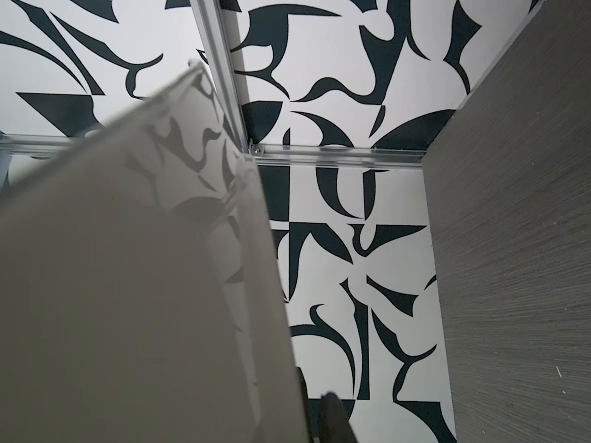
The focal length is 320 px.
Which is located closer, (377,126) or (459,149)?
(459,149)

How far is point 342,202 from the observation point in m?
0.719

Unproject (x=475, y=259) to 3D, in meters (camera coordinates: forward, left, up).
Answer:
(0.485, -0.275, -0.055)

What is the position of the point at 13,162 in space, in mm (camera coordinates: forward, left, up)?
(722, 641, 127)

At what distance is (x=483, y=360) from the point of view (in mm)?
456

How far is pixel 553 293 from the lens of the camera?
33.9 cm

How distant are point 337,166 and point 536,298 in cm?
46.7

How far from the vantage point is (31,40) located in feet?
1.556

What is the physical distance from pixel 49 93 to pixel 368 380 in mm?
780

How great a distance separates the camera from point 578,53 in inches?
12.57

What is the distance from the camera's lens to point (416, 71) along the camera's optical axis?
51.6 cm

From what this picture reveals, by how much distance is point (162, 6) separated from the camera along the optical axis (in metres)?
0.426

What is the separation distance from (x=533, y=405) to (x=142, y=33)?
681 millimetres

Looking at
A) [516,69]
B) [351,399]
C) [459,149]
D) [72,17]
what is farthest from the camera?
[351,399]

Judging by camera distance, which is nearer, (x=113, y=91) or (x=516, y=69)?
(x=516, y=69)

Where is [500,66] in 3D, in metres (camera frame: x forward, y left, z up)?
(0.437, -0.283, 0.201)

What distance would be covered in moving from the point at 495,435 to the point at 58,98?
879 mm

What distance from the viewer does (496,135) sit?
43.9 cm

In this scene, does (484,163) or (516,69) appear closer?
(516,69)

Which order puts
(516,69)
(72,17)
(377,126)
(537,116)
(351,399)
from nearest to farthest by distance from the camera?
(537,116) → (516,69) → (72,17) → (351,399) → (377,126)

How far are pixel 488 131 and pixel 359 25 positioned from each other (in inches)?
9.27

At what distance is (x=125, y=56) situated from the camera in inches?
19.72

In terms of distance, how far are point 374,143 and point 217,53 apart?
1.272ft
